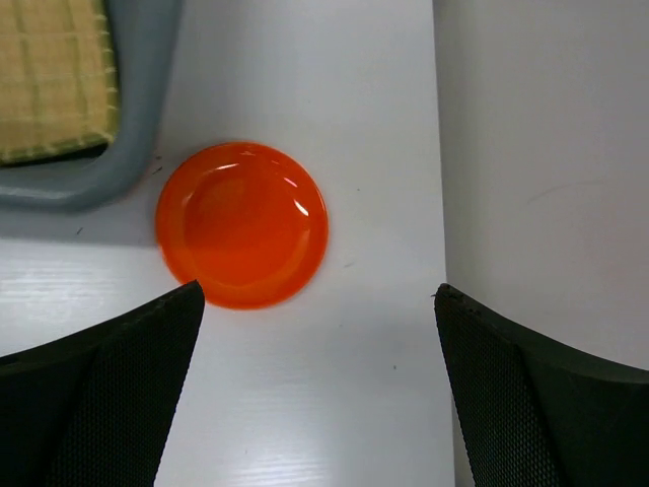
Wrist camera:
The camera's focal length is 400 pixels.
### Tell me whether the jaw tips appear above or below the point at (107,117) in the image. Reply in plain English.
In the image, the jaw tips are below the point at (107,117).

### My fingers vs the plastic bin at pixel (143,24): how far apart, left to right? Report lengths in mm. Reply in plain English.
Compared with the fingertips, the plastic bin at pixel (143,24) sits off to the side by 102mm to the left.

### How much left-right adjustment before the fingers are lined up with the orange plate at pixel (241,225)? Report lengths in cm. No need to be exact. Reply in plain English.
The side offset from the fingertips to the orange plate at pixel (241,225) works out to 8cm to the left.

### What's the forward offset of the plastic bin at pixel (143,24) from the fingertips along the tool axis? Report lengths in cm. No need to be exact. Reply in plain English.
Projected onto the approach axis, the distance from the fingertips to the plastic bin at pixel (143,24) comes to 15cm.

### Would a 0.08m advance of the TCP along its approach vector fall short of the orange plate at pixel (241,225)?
yes

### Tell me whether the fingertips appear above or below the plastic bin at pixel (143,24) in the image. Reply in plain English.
In the image, the fingertips are below the plastic bin at pixel (143,24).

